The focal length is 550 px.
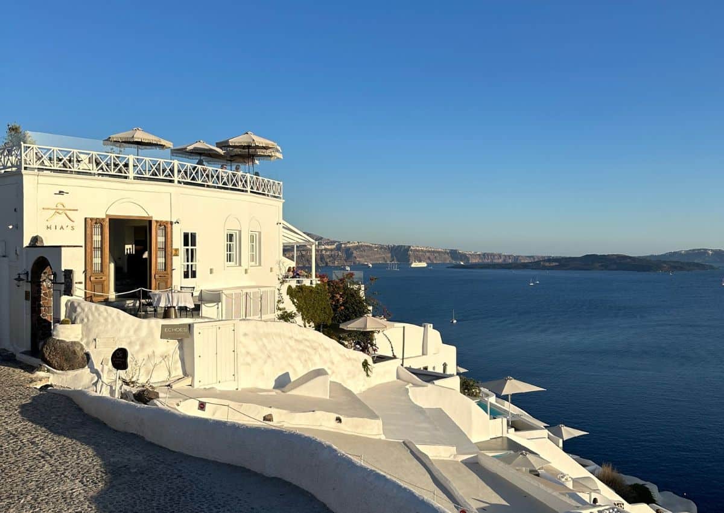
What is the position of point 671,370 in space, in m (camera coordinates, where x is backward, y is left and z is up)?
(-49.97, -28.14, -10.38)

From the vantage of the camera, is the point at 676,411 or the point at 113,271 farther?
the point at 676,411

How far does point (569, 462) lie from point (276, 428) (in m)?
18.6

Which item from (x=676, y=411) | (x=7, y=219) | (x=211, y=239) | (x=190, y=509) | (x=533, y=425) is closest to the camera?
(x=190, y=509)

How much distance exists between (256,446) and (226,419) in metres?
3.78

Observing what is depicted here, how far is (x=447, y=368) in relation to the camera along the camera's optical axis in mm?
30219

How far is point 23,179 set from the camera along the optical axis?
14.3 m

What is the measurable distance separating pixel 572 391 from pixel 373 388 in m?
29.7

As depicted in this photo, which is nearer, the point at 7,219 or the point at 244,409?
the point at 244,409

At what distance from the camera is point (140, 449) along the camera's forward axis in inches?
324

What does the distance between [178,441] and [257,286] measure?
1147 cm

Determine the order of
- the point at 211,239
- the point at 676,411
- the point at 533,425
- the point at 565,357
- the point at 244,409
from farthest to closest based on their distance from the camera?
the point at 565,357 → the point at 676,411 → the point at 533,425 → the point at 211,239 → the point at 244,409

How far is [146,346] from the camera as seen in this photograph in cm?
1326

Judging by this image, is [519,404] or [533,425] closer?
[533,425]

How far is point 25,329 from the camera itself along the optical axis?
48.5ft

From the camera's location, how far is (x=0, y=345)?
15.5m

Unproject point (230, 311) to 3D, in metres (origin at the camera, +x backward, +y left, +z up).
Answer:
(-17.23, 4.11, -1.73)

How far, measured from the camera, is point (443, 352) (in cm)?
3019

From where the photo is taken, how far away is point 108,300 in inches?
627

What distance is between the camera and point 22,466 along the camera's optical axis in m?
7.35

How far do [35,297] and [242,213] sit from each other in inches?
293

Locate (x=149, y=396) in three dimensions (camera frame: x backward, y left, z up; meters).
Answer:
(-10.99, 4.25, -2.80)

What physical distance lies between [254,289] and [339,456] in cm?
1253
